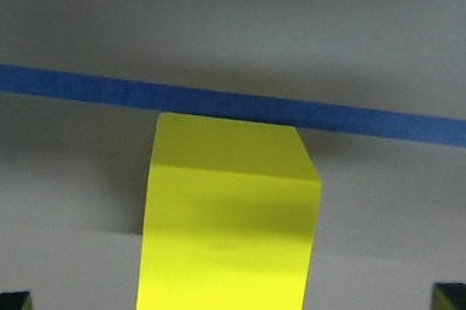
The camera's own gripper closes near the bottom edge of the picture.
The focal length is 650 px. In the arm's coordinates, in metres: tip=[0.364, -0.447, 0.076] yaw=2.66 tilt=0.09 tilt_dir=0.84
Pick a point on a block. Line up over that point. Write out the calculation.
Block: pixel (234, 185)
Where the gripper would land: (222, 248)
Error right in the picture ≈ 0.003 m
Error up in the picture ≈ 0.018 m
Picture right, in the arm's axes = (cos(yaw), sin(yaw)) = (cos(2.66), sin(2.66)) = (-0.886, 0.463)
Picture up, in the arm's axes = (-sin(yaw), cos(yaw)) = (-0.463, -0.886)
Move = error right × picture right + error up × picture up = 0.003 × (-0.886, 0.463) + 0.018 × (-0.463, -0.886) = (-0.011, -0.015) m
New position = tip + move = (0.364, -0.447) + (-0.011, -0.015) = (0.353, -0.462) m
Length of the move = √((-0.011)² + (-0.015)²) = 0.019 m
Lined up before the move (within 0.02 m)? 0.019 < 0.02, so yes
